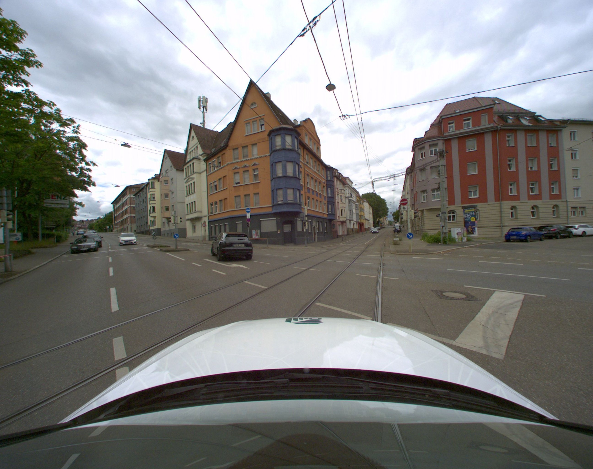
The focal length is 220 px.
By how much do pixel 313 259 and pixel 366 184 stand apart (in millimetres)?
12218

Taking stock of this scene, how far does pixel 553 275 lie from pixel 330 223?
3831cm

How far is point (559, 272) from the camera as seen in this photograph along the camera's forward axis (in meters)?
7.81

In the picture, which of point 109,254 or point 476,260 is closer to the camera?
point 476,260

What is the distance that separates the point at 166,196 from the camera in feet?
166

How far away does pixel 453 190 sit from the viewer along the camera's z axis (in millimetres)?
32280

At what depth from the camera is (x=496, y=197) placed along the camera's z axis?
1194 inches

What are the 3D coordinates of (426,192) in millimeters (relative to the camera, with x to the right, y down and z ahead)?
(19295, -6192, 33993)

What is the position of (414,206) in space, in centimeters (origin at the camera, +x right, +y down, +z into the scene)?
(2587, -598, 5059)

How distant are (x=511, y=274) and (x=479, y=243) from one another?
15.3m

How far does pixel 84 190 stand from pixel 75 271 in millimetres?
16371

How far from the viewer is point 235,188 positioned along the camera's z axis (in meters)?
31.2

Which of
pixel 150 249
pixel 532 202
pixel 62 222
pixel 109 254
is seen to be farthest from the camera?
pixel 62 222

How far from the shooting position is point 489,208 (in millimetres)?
30699

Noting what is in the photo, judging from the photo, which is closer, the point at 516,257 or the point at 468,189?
the point at 516,257

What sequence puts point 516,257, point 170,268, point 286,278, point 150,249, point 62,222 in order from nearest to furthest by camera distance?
point 286,278 < point 170,268 < point 516,257 < point 150,249 < point 62,222

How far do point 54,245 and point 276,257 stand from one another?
33.2m

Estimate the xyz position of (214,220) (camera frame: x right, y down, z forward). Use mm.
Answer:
(-13826, -2022, 35474)

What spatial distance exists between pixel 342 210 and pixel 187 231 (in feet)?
113

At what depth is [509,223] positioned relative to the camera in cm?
3003

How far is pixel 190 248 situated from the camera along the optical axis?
22.0 meters

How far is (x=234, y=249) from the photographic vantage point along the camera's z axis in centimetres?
1204
